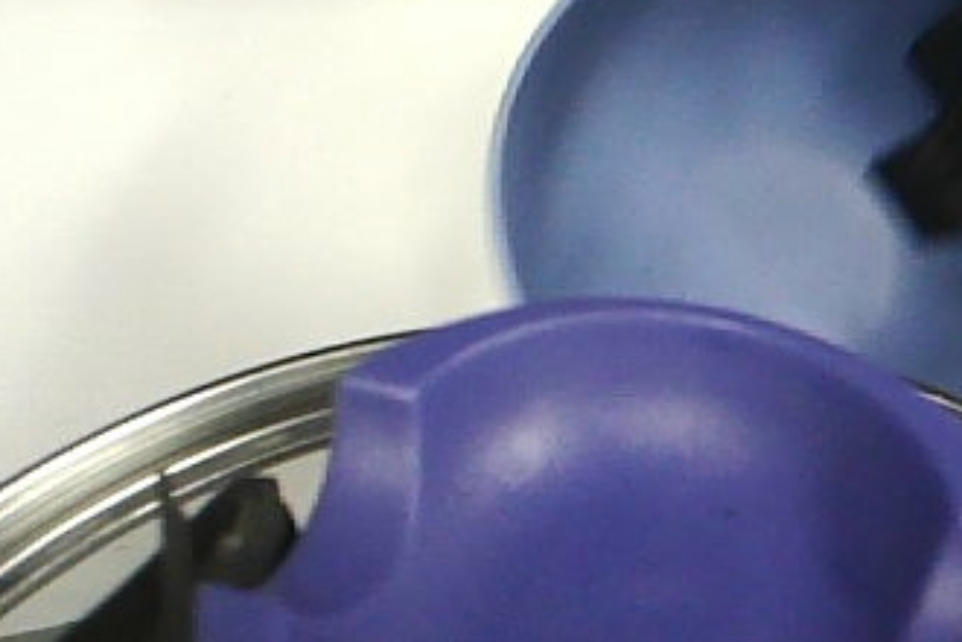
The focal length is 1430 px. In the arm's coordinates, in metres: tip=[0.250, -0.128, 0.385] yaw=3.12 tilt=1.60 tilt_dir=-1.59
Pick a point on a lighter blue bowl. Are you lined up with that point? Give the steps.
Lighter blue bowl: pixel (704, 106)
Spot straight below the gripper: (632, 590)
Error right in the picture ≈ 0.022 m
Error up in the picture ≈ 0.240 m
Picture right, in the arm's axes = (cos(yaw), sin(yaw)) = (cos(3.12), sin(3.12)) = (-1.000, 0.022)
Picture up, in the arm's axes = (-sin(yaw), cos(yaw)) = (-0.022, -1.000)
Move = error right * picture right + error up * picture up = 0.022 * (-1.000, 0.022) + 0.240 * (-0.022, -1.000) = (-0.027, -0.240) m
New position = tip + move = (0.250, -0.128) + (-0.027, -0.240) = (0.223, -0.368) m
Distance to move = sqrt((-0.027)^2 + (-0.240)^2) = 0.242 m
Lined up (within 0.02 m)? 0.242 >= 0.02, so no
